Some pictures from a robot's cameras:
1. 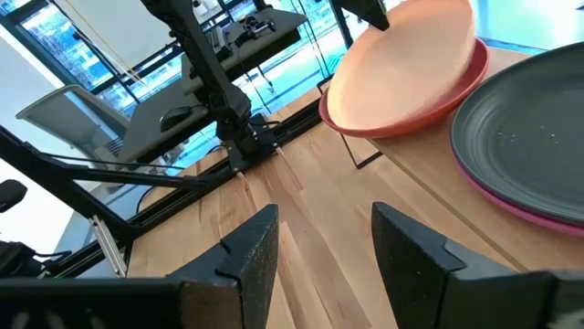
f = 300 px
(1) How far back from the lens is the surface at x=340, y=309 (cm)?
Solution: 38 cm
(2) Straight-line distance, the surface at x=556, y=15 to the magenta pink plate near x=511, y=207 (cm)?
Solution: 264 cm
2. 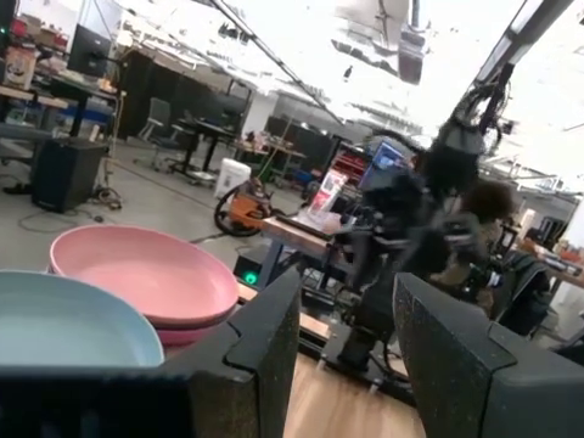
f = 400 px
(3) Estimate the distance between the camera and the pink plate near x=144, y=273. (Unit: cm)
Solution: 49 cm
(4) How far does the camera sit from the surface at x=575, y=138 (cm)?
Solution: 469 cm
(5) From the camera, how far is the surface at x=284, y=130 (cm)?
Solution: 582 cm
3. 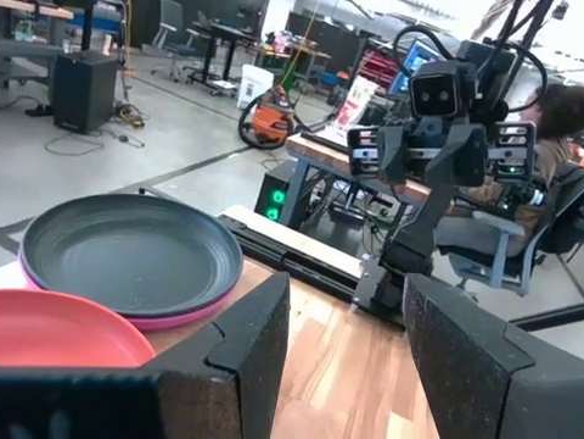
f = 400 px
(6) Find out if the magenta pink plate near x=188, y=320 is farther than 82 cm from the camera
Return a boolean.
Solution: False
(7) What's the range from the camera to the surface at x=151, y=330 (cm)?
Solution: 33 cm
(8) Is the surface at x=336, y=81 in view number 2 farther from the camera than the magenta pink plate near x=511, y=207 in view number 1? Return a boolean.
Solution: True
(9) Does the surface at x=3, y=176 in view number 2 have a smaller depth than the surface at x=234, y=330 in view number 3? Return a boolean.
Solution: False
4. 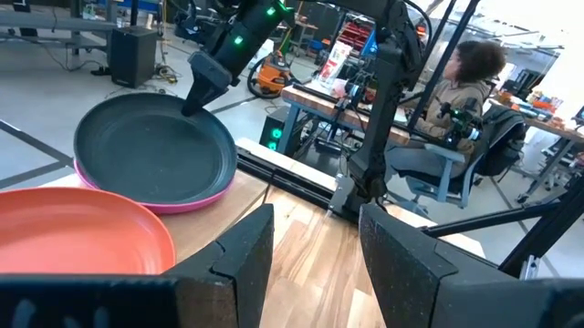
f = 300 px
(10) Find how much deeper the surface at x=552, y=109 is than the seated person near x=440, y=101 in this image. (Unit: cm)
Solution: 174 cm
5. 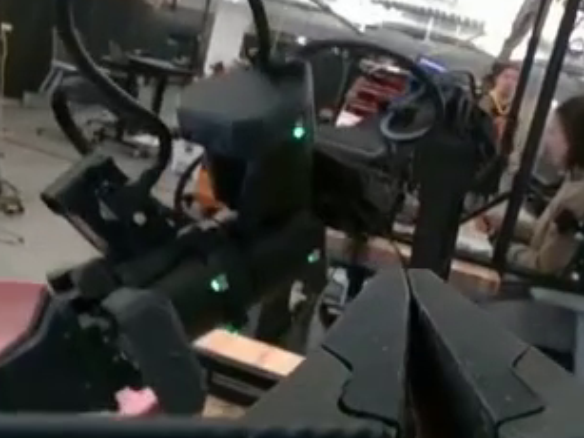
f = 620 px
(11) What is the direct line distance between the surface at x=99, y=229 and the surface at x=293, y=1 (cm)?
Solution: 568 cm
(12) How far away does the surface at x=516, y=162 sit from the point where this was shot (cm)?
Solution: 194 cm
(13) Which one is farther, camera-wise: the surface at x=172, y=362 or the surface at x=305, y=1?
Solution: The surface at x=305, y=1
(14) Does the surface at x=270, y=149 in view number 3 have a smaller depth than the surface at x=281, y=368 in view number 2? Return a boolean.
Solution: False
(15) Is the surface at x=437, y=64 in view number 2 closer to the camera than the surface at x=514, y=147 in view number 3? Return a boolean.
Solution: False
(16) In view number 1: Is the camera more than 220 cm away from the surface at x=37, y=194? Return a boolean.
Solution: True
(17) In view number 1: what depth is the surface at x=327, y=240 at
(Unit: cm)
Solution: 46 cm
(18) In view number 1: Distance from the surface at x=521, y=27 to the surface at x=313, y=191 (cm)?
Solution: 242 cm
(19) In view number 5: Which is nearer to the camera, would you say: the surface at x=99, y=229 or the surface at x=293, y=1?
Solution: The surface at x=99, y=229
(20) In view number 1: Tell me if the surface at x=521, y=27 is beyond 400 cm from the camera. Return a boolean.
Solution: False
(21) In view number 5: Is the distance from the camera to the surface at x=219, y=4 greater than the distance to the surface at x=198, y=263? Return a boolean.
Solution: True
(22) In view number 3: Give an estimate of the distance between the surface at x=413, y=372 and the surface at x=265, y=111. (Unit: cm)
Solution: 422 cm
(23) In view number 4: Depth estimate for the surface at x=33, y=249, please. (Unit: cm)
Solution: 26 cm
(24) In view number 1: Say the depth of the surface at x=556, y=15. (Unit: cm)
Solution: 201 cm
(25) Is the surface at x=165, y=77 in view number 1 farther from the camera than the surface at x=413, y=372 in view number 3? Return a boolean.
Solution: True
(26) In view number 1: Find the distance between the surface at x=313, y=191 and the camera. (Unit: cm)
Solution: 56 cm
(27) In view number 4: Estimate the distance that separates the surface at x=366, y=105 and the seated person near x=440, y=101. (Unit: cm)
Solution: 44 cm
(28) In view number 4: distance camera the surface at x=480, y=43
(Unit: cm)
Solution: 159 cm
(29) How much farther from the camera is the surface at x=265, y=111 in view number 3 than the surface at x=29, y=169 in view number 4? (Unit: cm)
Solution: 279 cm
